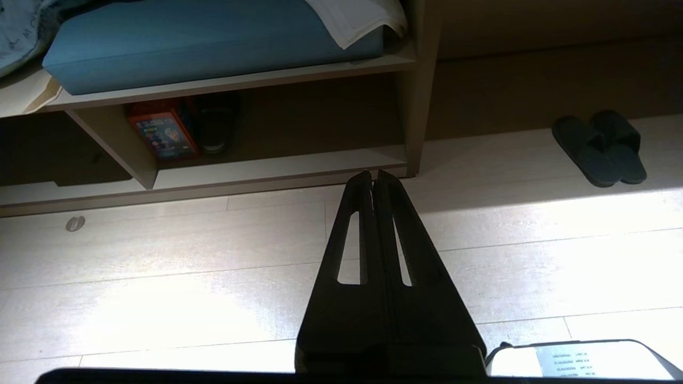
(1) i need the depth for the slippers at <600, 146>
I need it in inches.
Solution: About 41.4 in.
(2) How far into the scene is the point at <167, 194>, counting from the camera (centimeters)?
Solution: About 109.2 cm.
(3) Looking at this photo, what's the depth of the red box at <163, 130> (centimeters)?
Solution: About 100.9 cm.
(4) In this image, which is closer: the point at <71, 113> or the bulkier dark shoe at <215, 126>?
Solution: The point at <71, 113>.
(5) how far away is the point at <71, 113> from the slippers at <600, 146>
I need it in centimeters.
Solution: About 143.0 cm.
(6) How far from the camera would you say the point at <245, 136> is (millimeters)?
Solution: About 1142 mm.
